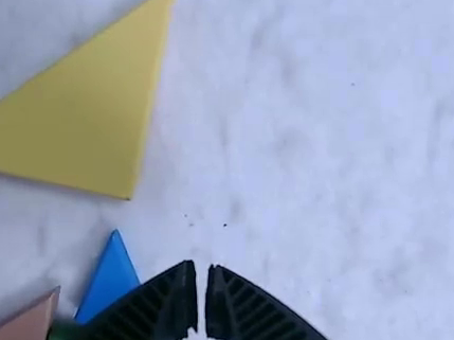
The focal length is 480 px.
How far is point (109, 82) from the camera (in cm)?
15.3
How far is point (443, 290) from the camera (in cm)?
17.1
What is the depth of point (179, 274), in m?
0.12
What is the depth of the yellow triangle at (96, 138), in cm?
15.0
